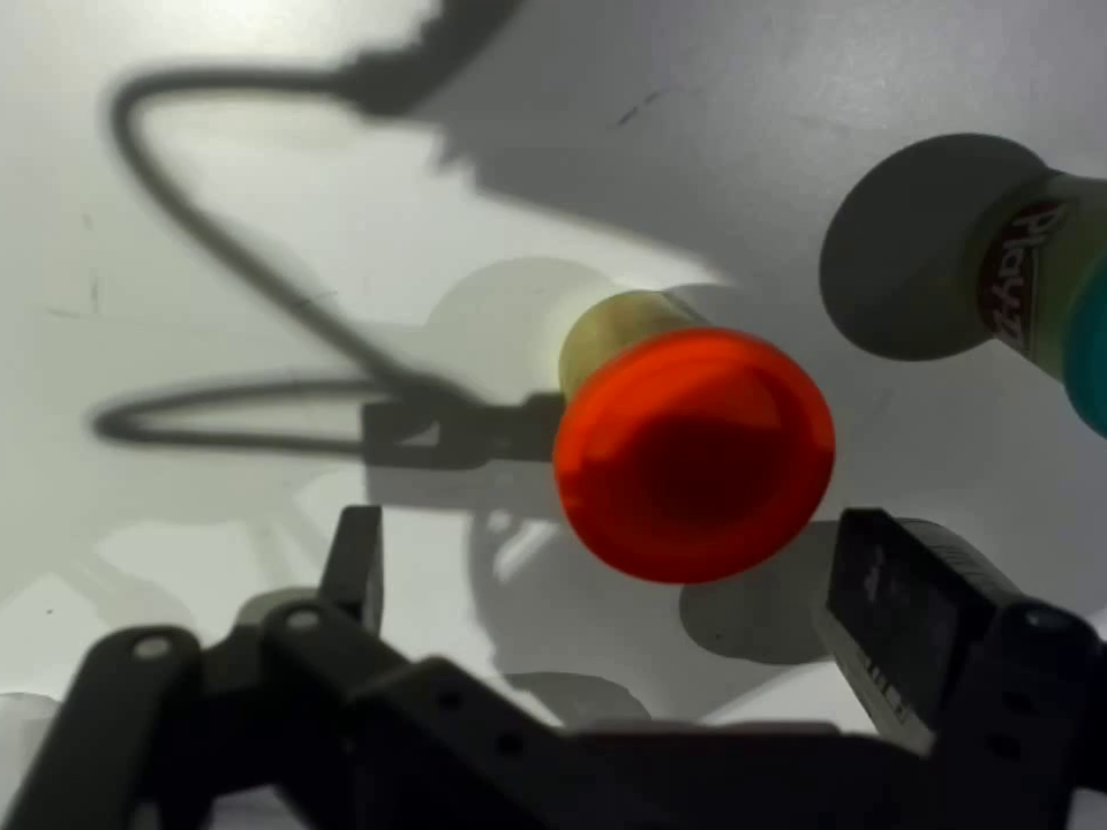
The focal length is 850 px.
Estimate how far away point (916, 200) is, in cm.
19.0
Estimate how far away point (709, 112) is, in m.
0.182
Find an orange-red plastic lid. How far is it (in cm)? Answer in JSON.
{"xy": [692, 459], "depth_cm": 15.0}
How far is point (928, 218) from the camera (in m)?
0.191
